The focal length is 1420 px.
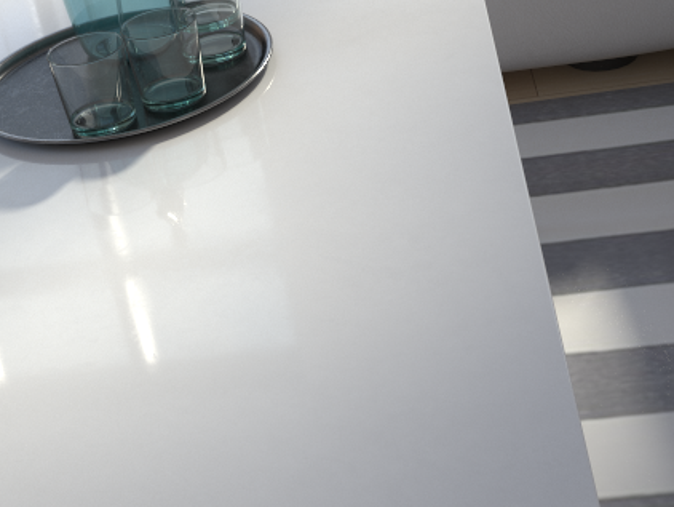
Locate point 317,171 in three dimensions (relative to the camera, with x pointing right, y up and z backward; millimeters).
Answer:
(-18, 73, -1268)

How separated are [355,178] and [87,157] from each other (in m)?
0.28

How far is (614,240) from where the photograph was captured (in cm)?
190

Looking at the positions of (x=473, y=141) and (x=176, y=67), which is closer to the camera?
(x=473, y=141)

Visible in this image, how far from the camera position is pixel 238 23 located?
1.49 metres

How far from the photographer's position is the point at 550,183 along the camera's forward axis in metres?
2.05

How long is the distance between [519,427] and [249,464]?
7.0 inches

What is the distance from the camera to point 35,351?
109 centimetres

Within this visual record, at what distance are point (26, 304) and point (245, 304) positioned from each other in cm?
19

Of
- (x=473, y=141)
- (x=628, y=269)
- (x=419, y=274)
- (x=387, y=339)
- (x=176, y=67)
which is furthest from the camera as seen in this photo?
(x=628, y=269)

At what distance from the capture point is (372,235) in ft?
3.81

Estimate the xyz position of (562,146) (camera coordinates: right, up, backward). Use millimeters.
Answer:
(335, 159, -2140)

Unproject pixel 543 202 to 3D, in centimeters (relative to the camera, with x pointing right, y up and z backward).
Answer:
(29, 7, -201)

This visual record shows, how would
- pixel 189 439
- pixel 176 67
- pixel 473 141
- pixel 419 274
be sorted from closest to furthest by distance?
1. pixel 189 439
2. pixel 419 274
3. pixel 473 141
4. pixel 176 67

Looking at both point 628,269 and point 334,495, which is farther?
point 628,269

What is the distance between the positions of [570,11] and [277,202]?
1096 mm

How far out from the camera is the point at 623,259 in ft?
6.10

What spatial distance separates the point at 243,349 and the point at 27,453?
18cm

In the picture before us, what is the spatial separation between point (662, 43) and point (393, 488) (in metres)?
1.51

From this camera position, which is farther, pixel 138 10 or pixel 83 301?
pixel 138 10

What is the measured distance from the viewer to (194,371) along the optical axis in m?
1.03

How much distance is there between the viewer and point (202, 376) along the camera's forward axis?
3.37 ft

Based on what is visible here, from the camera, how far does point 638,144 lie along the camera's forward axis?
6.93ft
